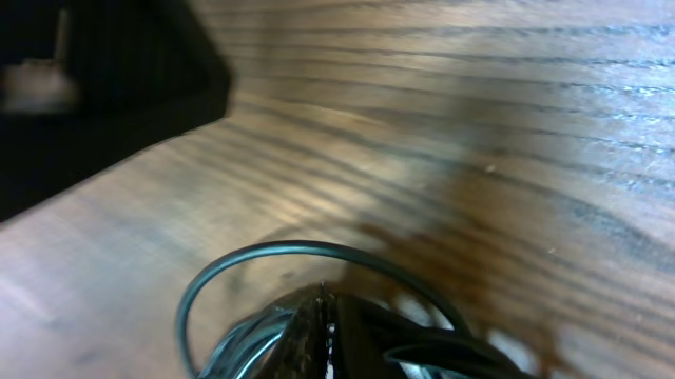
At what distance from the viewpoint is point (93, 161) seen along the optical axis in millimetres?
63

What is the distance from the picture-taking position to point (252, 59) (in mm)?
123

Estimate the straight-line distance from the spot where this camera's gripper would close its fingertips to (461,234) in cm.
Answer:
4.2

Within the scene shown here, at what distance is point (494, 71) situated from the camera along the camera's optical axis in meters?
0.09

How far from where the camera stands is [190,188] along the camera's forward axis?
0.14m

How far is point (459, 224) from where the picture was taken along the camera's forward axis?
0.10 metres

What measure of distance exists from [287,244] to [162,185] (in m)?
0.07

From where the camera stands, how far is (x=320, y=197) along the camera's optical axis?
116 millimetres

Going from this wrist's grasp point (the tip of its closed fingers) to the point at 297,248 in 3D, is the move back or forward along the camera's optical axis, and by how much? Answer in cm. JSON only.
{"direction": "forward", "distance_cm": 2.6}

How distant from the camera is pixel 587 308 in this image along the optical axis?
0.281 ft

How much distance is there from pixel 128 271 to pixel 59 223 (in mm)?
62

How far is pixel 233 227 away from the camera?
135mm

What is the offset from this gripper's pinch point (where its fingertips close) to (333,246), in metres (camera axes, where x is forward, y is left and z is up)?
(0.020, 0.000, 0.015)

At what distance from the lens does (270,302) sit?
13.1 centimetres

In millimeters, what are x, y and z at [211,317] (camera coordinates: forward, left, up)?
(146, 53, -56)

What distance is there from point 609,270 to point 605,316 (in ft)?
0.04

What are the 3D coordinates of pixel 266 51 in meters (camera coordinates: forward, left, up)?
(0.120, 0.024, 0.048)

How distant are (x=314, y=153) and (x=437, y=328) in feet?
0.22

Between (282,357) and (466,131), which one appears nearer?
(282,357)

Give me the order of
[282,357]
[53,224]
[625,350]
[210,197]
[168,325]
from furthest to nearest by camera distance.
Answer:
[53,224] → [168,325] → [210,197] → [625,350] → [282,357]

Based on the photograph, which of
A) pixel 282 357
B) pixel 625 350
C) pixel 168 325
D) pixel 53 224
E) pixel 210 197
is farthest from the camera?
pixel 53 224

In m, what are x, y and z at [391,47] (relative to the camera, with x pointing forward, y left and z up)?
(0.101, -0.017, 0.041)

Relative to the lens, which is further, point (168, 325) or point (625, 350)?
point (168, 325)

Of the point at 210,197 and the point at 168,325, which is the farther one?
the point at 168,325

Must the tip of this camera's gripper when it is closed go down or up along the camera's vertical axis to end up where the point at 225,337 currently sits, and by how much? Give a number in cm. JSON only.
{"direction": "down", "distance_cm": 2.7}

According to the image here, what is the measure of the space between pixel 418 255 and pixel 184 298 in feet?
0.35
